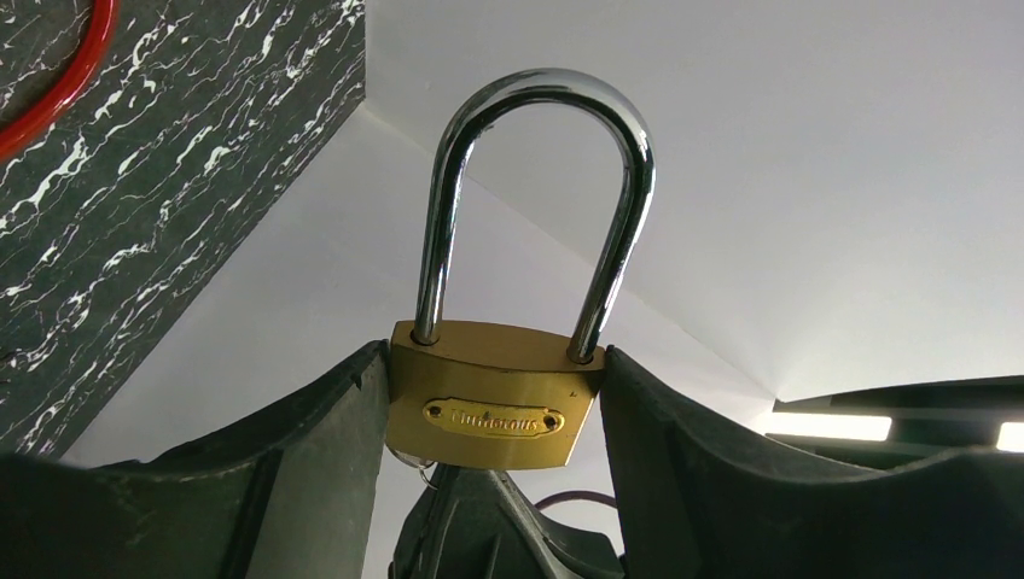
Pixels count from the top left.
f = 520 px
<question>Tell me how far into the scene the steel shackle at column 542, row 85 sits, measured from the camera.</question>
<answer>10.0cm</answer>
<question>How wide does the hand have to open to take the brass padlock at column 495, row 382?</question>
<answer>4.8cm</answer>
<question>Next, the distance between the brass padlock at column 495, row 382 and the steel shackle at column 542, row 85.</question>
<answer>7.1cm</answer>
